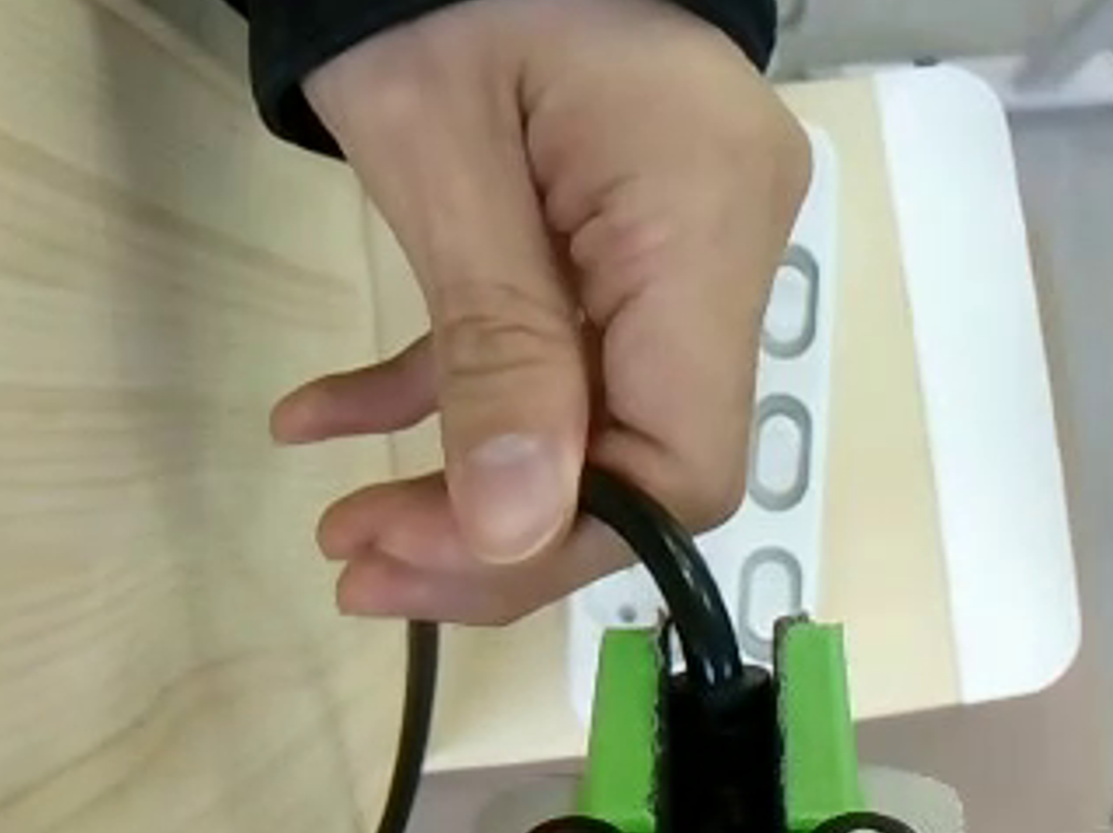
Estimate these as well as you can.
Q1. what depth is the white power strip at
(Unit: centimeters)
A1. 35 centimeters.

